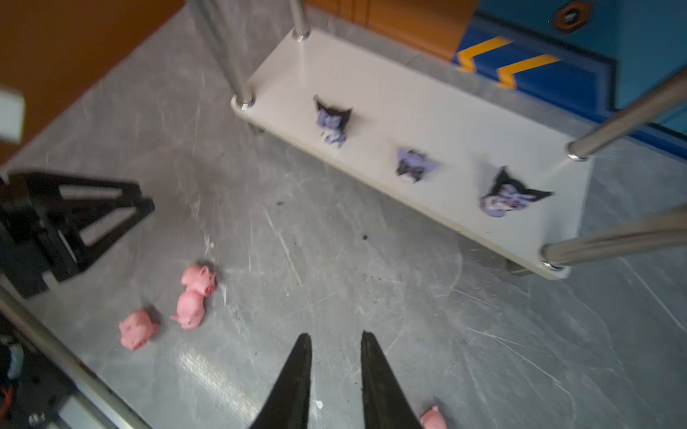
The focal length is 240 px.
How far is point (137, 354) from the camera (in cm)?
31.8
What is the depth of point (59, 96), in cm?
45.7
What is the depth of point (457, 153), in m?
0.337
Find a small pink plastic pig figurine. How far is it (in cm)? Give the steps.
Location: (137, 328)
Opposite edges: (124, 319), (147, 341)
Span in pixels = √((147 - 124)² + (341 - 319)²) = 32 px
Real span ≈ 4.1 cm
Distance from the camera = focal length · real span / span in pixels = 240 · 4.1 / 32 = 30.7 cm
